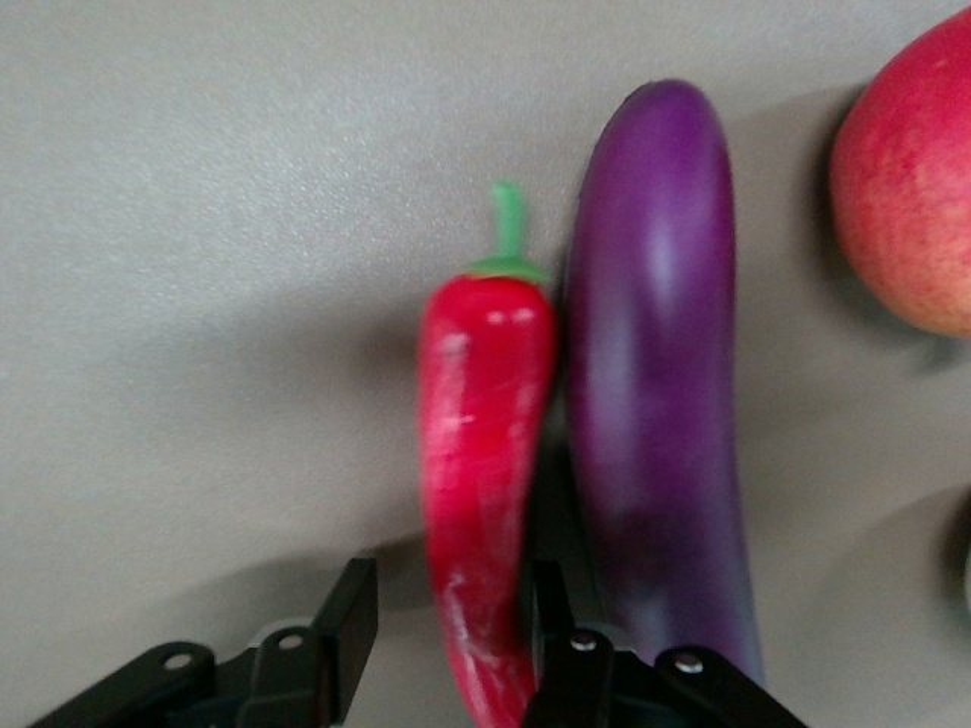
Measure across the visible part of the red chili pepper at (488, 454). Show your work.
Physical size ≈ 2.7 cm
Edge pixels: (419, 451), (535, 457)
Size in the image = √((535 - 419)² + (457 - 451)²) = 116 px
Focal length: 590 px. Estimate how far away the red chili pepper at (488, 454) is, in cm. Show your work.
Distance from the camera = focal length · physical size / size in the image = 590 · 2.7 / 116 = 13.7 cm
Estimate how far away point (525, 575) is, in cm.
14.6
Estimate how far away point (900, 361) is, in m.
0.176
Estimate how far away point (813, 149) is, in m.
0.161
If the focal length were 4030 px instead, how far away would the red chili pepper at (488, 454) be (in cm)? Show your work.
Distance from the camera = focal length · physical size / size in the image = 4030 · 2.7 / 116 = 93.8 cm
